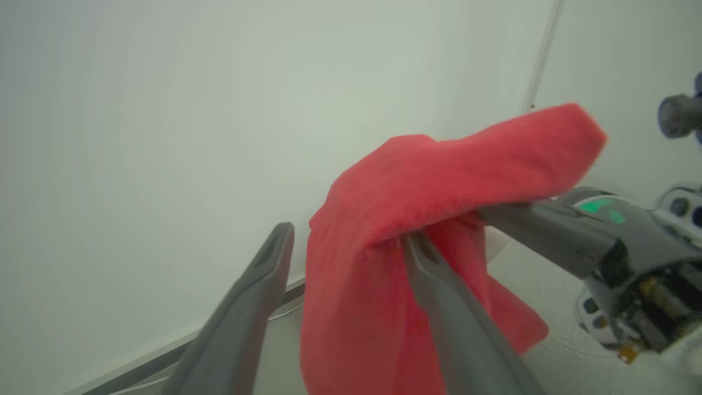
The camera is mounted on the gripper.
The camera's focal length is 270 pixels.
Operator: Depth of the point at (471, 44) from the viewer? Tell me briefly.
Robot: About 89.5 cm.
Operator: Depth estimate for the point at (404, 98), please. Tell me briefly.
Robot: Estimated at 81.9 cm.
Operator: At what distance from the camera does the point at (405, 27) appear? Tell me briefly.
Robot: Looks like 70.0 cm.
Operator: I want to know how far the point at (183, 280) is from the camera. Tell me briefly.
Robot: Approximately 56.1 cm.
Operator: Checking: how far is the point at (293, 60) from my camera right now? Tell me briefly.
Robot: That's 54.2 cm.
